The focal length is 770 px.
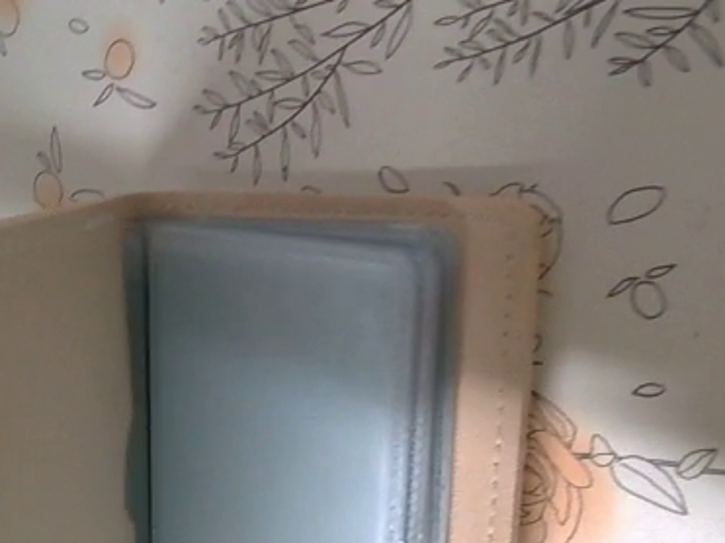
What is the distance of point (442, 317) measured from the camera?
11.9 cm

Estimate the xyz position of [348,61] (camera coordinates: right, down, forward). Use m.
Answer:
(-0.002, -0.036, 0.134)

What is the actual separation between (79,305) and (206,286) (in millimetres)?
22

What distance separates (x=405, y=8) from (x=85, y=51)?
7.7 cm

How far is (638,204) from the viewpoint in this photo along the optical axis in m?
0.113

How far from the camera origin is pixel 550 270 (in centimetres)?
12.0

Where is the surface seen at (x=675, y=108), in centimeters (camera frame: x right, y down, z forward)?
(4.4, -2.3, 11.0)

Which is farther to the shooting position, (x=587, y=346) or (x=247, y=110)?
(x=247, y=110)

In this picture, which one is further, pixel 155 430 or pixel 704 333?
pixel 155 430

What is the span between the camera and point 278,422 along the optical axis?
0.426 feet

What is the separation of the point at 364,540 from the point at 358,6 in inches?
3.52

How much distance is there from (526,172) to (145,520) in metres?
0.099

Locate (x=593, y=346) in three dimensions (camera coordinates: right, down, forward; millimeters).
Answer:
(35, 12, 118)

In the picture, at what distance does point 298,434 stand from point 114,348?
3.8 cm

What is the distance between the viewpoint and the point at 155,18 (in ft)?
0.509

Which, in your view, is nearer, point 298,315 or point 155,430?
point 298,315

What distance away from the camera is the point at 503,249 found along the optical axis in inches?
4.85

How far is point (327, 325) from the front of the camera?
123 mm

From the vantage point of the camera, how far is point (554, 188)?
0.119 meters

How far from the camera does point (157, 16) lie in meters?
0.155

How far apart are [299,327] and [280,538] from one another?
0.039 m
